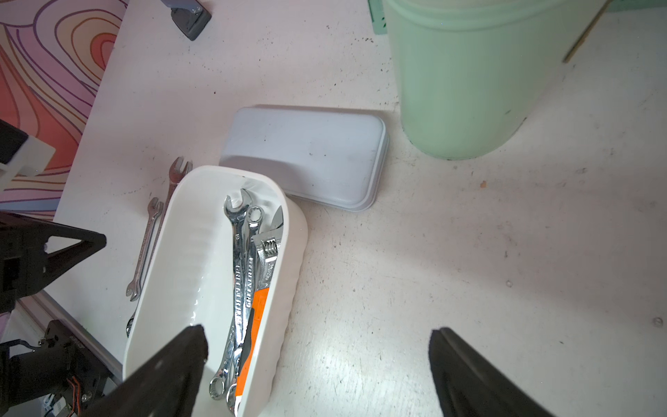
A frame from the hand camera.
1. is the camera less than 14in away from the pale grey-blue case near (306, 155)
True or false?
True.
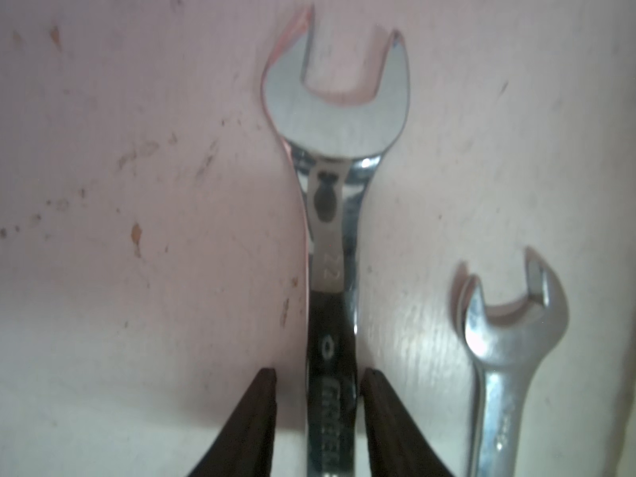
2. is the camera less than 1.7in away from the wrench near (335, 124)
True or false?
False.
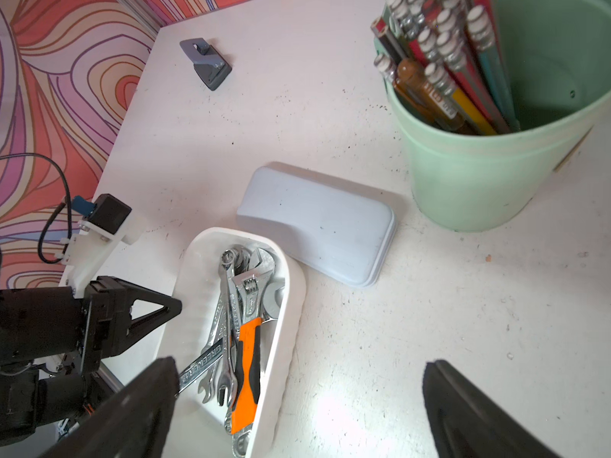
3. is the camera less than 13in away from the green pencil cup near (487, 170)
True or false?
True.
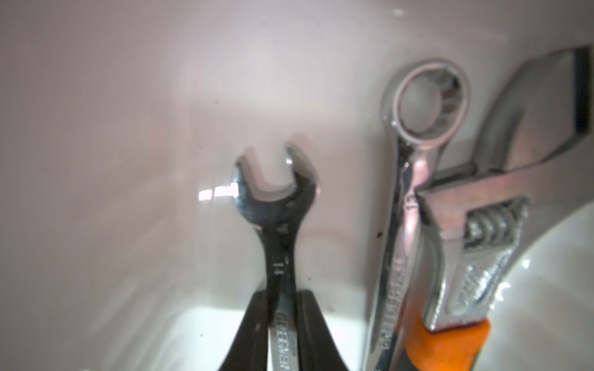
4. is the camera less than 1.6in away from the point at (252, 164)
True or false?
False.
